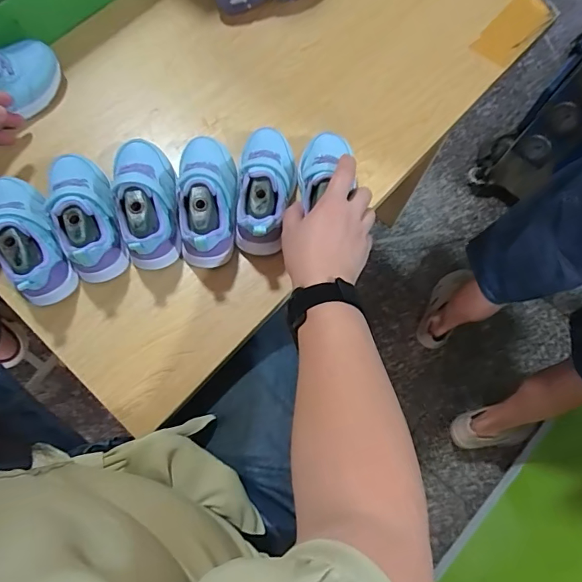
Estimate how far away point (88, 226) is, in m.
0.459
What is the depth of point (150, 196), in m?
0.461
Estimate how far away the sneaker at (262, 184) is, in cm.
51.4
